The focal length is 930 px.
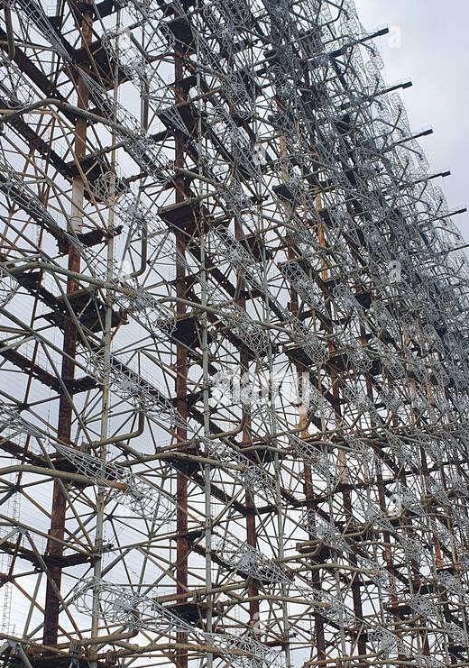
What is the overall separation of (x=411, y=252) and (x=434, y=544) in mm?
14907

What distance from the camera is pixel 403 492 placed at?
113 feet

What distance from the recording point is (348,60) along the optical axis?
131ft

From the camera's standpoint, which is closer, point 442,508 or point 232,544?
point 232,544

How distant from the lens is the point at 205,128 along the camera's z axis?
28.7 metres

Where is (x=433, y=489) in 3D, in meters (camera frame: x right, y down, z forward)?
(9.00, 7.04, 41.25)

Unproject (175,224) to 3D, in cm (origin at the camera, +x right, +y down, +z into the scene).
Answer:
(-163, -303, 2634)

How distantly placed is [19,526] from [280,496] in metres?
11.6

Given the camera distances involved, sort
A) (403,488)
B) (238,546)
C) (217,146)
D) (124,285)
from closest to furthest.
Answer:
1. (124,285)
2. (238,546)
3. (217,146)
4. (403,488)

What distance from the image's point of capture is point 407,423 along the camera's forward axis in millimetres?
43394

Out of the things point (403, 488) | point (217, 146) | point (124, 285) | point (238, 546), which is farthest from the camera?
point (403, 488)

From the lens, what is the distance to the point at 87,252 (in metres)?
19.8

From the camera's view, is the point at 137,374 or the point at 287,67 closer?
the point at 137,374

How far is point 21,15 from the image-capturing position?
2053 centimetres

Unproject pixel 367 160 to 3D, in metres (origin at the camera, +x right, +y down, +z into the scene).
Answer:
(5.91, -7.65, 41.98)

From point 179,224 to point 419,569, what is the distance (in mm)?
18628

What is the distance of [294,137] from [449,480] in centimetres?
2165

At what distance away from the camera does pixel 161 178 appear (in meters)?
25.0

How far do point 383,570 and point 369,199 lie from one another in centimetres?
1651

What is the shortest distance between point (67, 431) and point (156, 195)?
9339 mm

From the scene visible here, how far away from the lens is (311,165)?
35.6 metres

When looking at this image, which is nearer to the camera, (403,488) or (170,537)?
(170,537)

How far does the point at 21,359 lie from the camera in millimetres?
18963
